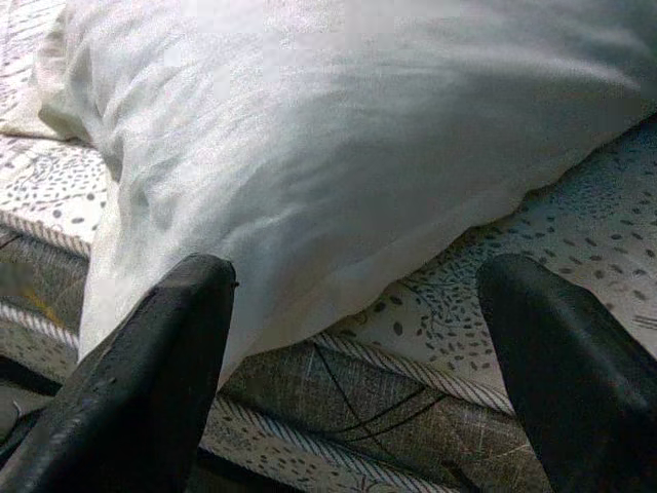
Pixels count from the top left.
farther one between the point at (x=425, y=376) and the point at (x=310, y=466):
the point at (x=310, y=466)
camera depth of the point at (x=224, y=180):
5.2 inches
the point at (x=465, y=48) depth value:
6.3 inches
